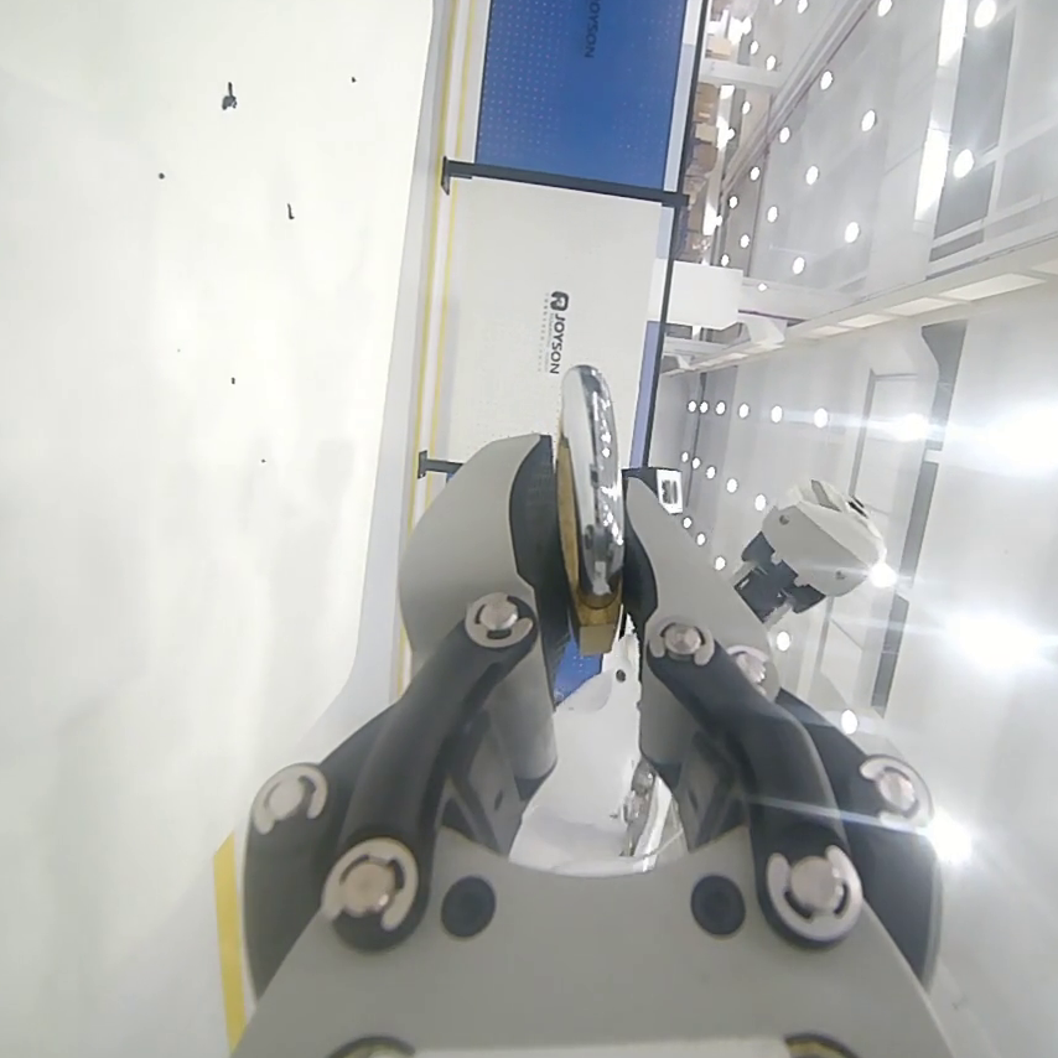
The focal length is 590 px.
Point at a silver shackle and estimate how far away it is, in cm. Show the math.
Pixel: (590, 435)
Endpoints: (583, 364), (599, 656)
Size in the image = √((599 - 583)² + (656 - 364)²) = 292 px
Physical size ≈ 5.7 cm
Depth = focal length · physical size / size in the image = 590 · 5.7 / 292 = 11.5 cm
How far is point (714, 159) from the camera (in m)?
6.747
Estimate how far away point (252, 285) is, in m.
0.286
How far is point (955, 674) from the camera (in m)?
4.322
